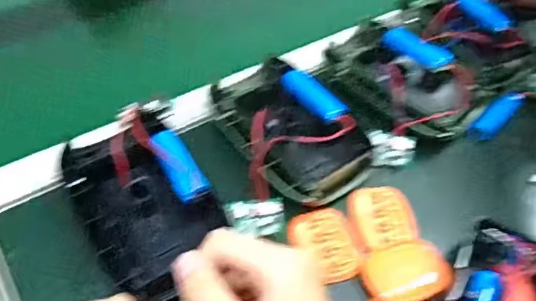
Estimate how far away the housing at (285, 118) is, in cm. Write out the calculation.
Endpoints: (212, 84), (331, 202)
Real size: about 15.1 cm
Apparent size = sqrt((331 - 212)^2 + (202 - 84)^2) = 168 px
Focal length: about 480 px
Distance from the camera = focal length * real size / apparent size = 480 * 15.1 / 168 = 43.1 cm
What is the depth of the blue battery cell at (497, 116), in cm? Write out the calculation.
Endpoints: (518, 93), (475, 137)
Real size: about 6.1 cm
Apparent size = sqrt((518 - 475)^2 + (137 - 93)^2) = 62 px
Distance from the camera = focal length * real size / apparent size = 480 * 6.1 / 62 = 47.2 cm
